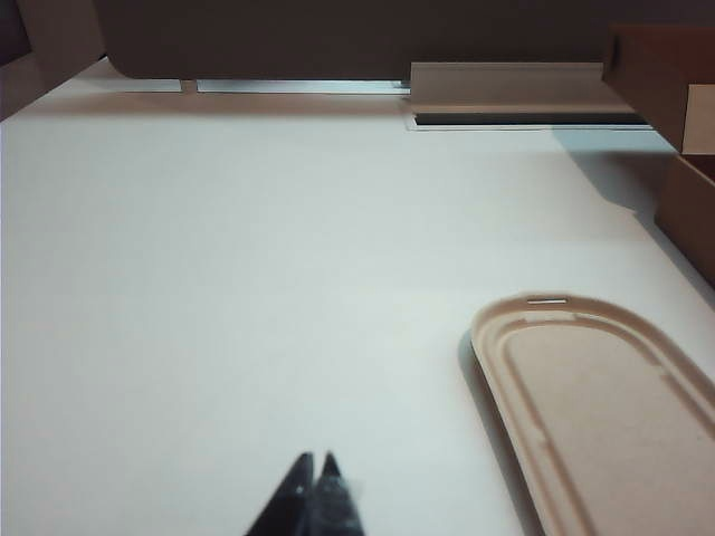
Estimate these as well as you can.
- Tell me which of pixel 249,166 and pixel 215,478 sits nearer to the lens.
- pixel 215,478
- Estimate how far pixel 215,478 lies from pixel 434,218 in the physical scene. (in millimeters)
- 283 millimetres
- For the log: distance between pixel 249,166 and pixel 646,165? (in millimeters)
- 419 millimetres
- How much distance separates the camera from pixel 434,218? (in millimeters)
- 445 millimetres
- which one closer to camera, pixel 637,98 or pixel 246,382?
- pixel 246,382
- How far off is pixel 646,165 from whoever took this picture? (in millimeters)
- 541 millimetres
